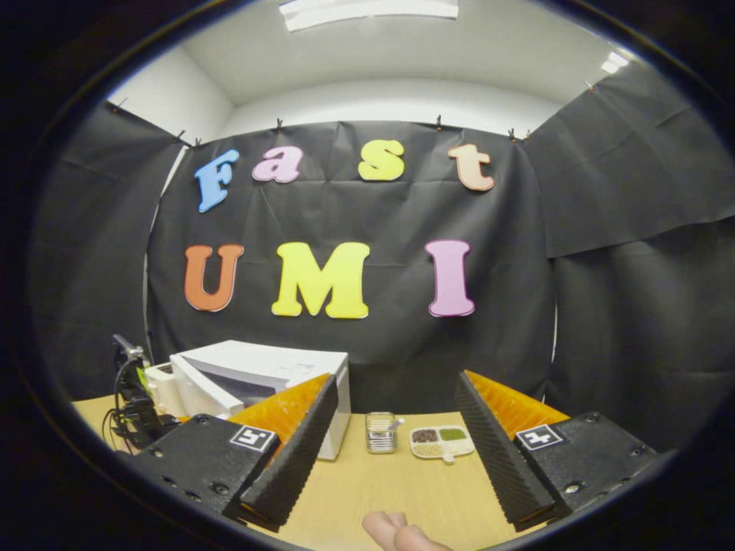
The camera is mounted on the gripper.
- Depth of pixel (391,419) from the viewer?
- 529 millimetres
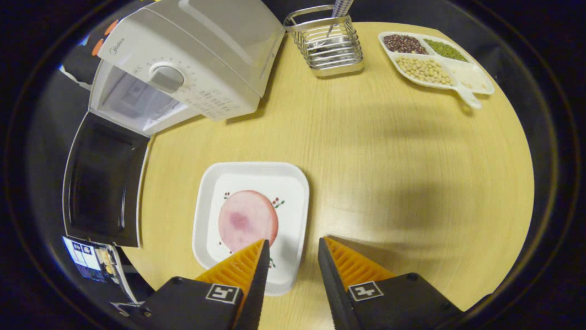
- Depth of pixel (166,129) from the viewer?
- 364 millimetres
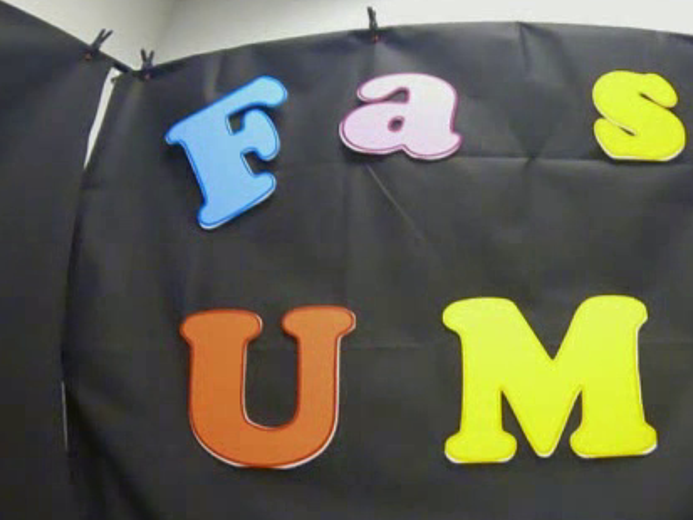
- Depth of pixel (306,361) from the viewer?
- 861 millimetres
